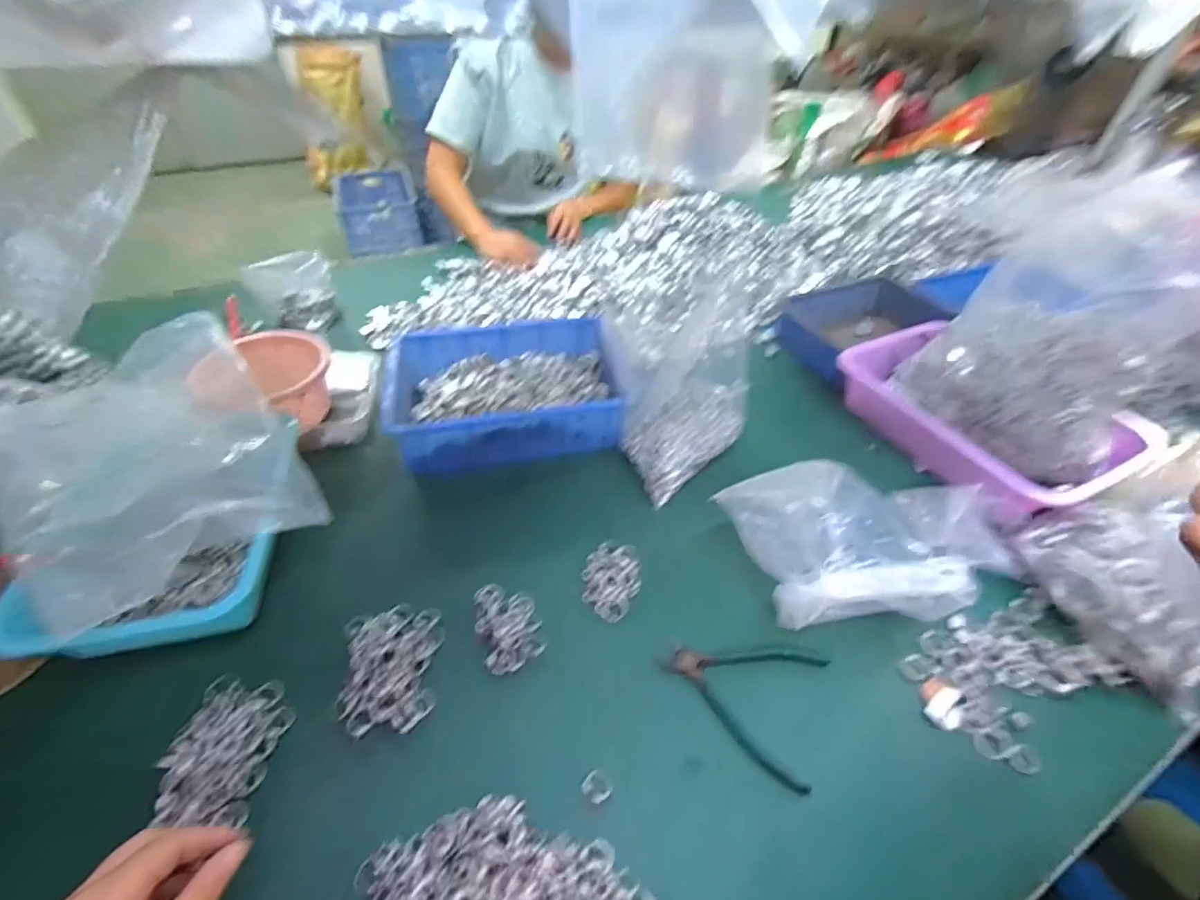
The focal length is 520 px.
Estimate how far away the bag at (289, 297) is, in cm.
83.6
